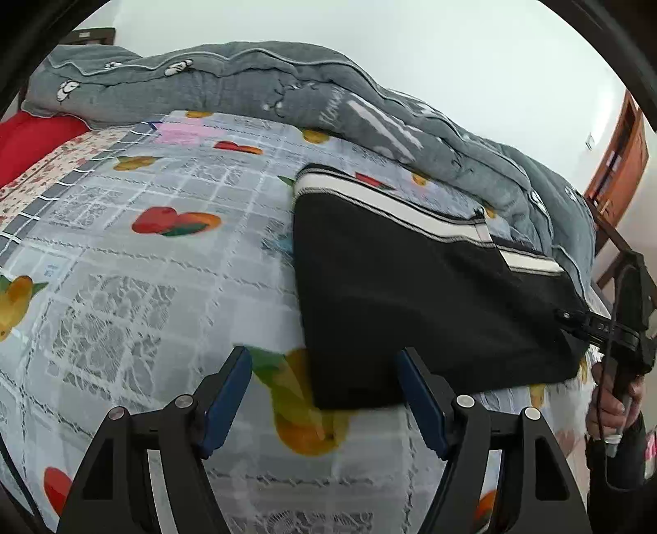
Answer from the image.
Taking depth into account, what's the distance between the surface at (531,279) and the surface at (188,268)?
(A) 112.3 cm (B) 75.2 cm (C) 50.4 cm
C
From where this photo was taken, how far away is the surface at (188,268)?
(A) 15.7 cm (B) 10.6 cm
A
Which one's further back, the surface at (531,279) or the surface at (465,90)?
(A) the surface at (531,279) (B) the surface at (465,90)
B
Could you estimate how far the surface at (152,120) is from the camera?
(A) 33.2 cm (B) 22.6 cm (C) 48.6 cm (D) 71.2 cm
A
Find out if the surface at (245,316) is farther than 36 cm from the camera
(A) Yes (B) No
B
